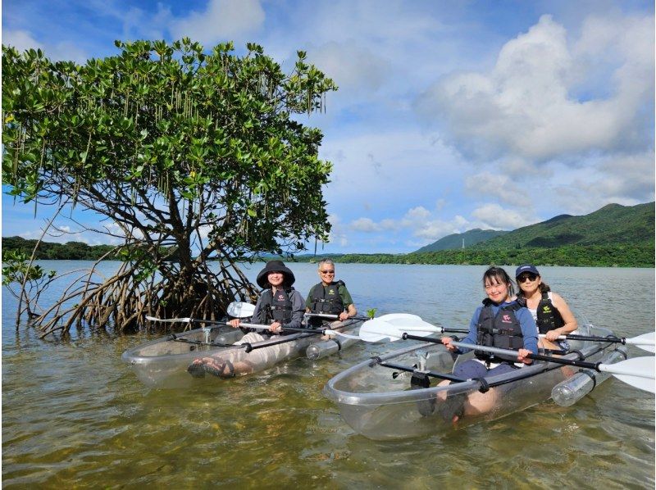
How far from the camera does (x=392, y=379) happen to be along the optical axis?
4965 millimetres

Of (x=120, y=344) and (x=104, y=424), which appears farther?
(x=120, y=344)

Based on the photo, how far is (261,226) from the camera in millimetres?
10148

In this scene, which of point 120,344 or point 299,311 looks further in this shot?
point 120,344

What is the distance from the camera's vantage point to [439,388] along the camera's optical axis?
3.95 metres

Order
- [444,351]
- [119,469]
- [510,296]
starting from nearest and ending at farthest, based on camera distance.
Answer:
[119,469]
[510,296]
[444,351]

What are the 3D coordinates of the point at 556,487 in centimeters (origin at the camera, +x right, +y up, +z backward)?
(182, -194, -335)

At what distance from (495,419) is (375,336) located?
1.83 metres

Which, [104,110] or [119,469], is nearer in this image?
[119,469]

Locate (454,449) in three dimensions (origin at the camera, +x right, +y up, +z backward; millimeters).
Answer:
(1181, -1907, -3908)

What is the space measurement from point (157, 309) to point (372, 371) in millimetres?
7351

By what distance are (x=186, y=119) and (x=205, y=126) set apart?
1.39ft

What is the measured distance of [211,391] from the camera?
5.49 meters

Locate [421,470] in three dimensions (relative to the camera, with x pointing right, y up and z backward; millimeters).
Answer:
(788, -1896, -3520)

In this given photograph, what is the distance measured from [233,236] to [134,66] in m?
4.31

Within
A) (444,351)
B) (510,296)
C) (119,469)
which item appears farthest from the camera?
(444,351)

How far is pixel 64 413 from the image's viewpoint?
4.73 metres

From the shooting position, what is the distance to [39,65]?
770 cm

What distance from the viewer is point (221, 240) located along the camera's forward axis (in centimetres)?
1063

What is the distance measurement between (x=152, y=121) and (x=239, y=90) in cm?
218

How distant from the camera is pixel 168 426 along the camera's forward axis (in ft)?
14.3

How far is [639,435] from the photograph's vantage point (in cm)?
441

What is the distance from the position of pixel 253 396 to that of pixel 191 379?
876 mm
